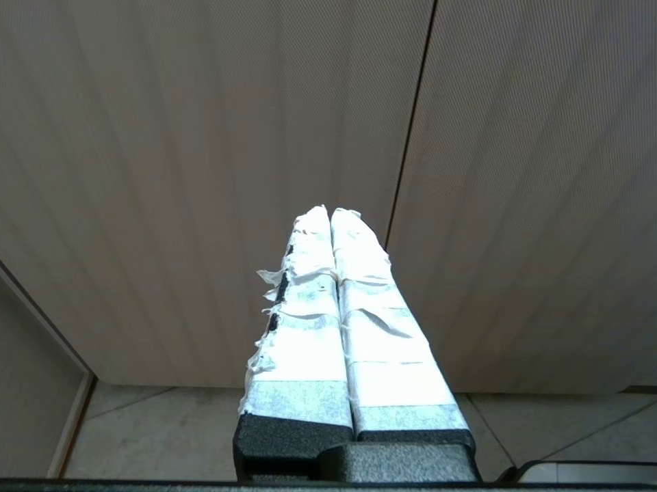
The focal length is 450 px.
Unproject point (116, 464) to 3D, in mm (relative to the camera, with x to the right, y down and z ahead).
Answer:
(-333, 345, 672)

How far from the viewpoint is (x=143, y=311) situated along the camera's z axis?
53.8cm

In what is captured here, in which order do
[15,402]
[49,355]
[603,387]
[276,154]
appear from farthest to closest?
[603,387], [49,355], [15,402], [276,154]

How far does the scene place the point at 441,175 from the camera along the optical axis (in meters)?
0.381

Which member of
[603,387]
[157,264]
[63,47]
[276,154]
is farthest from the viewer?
[603,387]

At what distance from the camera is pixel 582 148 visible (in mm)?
366

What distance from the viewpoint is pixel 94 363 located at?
2.144ft

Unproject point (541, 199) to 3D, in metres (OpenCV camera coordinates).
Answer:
(0.185, -0.041, 0.406)

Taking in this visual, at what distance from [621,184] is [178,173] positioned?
0.375 m

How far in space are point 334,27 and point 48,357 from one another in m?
0.625

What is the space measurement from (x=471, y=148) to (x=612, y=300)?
0.999ft

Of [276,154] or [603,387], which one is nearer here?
[276,154]

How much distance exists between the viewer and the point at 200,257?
458mm

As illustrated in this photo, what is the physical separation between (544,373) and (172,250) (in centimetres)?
56.3

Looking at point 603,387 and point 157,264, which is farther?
point 603,387

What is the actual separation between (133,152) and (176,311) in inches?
9.64

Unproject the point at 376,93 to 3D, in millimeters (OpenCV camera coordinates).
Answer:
(33, -108, 321)

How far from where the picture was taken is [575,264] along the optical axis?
48.1 centimetres

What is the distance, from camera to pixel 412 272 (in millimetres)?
483

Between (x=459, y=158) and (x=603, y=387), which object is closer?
(x=459, y=158)

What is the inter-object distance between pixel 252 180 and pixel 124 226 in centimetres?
14.5

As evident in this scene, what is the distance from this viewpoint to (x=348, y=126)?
1.120 ft

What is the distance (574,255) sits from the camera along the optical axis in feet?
1.538
